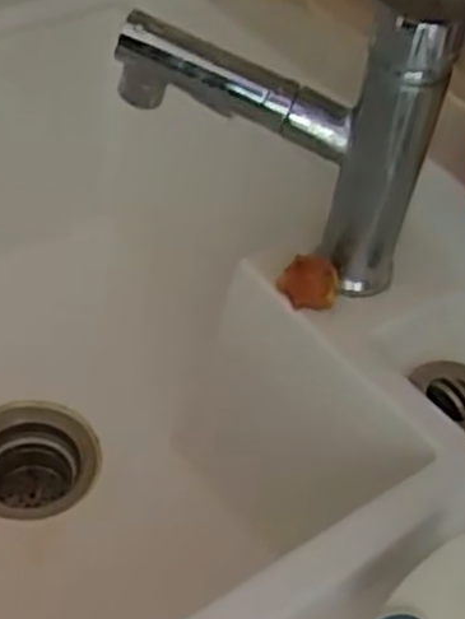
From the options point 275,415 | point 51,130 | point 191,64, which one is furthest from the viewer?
point 51,130

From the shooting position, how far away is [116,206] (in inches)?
29.55

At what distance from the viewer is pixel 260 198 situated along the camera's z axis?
73.0 centimetres

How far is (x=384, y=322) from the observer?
56.0 cm

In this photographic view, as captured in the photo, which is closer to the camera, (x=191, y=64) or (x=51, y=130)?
(x=191, y=64)

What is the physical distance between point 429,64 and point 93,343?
1.424 ft

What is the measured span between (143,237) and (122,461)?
199mm

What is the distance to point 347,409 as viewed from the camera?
53.7cm

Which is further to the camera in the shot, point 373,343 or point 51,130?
point 51,130

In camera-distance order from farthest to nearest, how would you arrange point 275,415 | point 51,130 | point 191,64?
1. point 51,130
2. point 275,415
3. point 191,64

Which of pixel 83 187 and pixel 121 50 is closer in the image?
pixel 121 50

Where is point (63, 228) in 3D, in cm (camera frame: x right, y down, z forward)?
(-14.8, -7.0, 76.7)

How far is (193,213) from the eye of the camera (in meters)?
0.752

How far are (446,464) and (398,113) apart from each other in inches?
7.27

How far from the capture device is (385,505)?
45.4cm

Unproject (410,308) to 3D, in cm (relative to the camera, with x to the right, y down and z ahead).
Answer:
(11.2, 0.0, 57.8)

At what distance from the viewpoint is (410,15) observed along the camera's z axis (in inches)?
17.81

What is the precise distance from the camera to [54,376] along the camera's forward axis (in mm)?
809

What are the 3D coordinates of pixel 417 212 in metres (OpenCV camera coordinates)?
(0.118, -0.062, 0.593)

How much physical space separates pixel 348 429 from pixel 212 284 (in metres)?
0.261

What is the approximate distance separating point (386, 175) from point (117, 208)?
302 mm

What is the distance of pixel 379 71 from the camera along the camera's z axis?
1.542 feet
